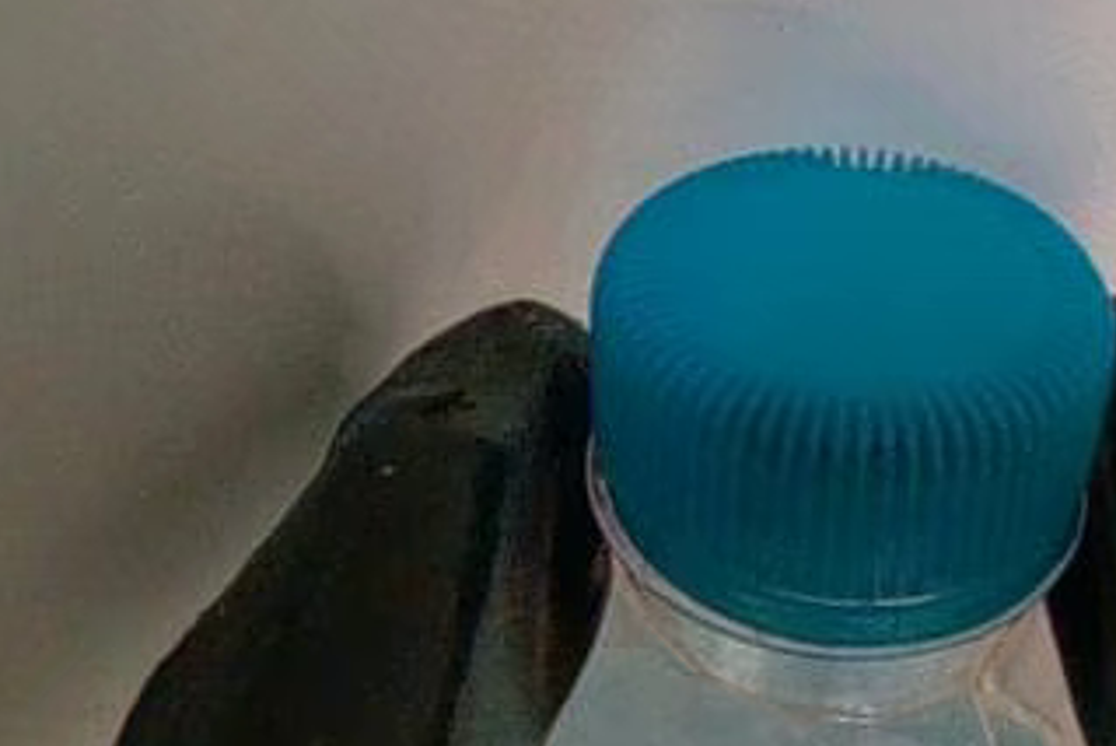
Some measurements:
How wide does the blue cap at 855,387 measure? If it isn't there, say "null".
roughly 1.2 inches
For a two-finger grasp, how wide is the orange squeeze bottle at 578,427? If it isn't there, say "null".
null
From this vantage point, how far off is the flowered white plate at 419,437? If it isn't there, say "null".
null
